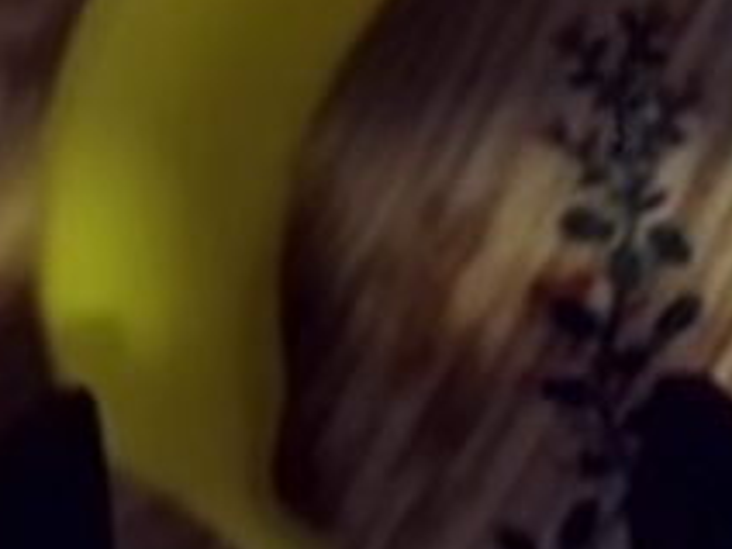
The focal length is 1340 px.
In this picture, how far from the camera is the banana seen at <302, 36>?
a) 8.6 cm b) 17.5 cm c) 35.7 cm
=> b) 17.5 cm
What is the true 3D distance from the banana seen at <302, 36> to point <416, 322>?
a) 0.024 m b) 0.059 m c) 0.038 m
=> b) 0.059 m
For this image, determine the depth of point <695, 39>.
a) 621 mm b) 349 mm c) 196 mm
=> c) 196 mm
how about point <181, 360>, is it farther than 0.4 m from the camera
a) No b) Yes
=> a) No
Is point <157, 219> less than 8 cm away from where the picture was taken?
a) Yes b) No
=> b) No
